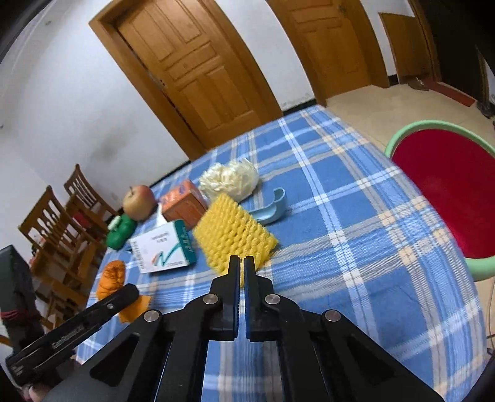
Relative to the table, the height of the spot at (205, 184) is 4.2 centimetres.
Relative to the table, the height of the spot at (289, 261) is 0.0 centimetres.
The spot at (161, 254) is 2.6 centimetres above the table.
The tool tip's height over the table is 3.2 centimetres.
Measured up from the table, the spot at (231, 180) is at 3.3 centimetres.
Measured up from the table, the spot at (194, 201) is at 3.0 centimetres.
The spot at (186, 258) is 1.7 centimetres above the table.
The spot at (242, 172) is 3.3 centimetres above the table.
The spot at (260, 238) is 1.8 centimetres above the table.
